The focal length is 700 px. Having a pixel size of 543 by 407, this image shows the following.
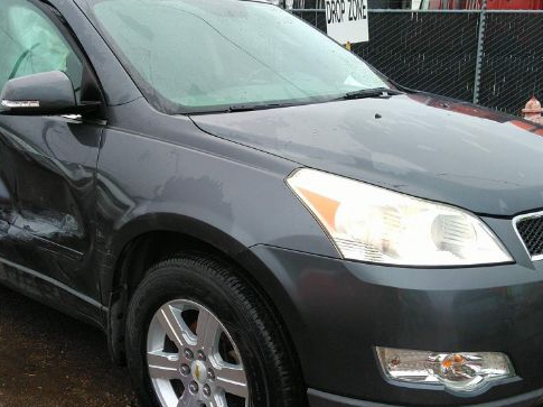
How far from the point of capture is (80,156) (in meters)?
2.59

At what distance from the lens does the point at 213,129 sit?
235 centimetres

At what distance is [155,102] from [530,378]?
1.53 meters

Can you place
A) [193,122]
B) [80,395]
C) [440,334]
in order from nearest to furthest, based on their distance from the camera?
1. [440,334]
2. [193,122]
3. [80,395]

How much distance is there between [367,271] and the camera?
1909mm

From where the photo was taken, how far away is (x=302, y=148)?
221 cm

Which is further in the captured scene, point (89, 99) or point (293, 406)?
point (89, 99)

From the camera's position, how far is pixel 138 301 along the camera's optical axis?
7.88ft

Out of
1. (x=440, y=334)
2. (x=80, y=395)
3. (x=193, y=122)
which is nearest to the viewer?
(x=440, y=334)

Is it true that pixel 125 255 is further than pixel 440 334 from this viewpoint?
Yes

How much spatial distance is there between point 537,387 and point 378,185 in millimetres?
743

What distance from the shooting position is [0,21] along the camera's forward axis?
10.3ft

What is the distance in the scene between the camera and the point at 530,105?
24.6 feet

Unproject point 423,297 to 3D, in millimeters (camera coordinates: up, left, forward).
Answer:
(-255, -411, 1894)

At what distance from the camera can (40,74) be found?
255cm

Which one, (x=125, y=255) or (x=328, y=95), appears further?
(x=328, y=95)

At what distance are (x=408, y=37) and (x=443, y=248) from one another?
9.34 metres

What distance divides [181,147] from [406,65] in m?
9.12

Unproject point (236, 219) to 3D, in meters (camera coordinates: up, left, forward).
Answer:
(-0.05, 0.10, 2.08)

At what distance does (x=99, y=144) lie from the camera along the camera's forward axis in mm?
2539

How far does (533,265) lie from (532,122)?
3.76 feet

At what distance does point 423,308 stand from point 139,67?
4.67 feet

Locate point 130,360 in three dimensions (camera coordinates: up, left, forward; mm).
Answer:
(-574, 517, 2518)
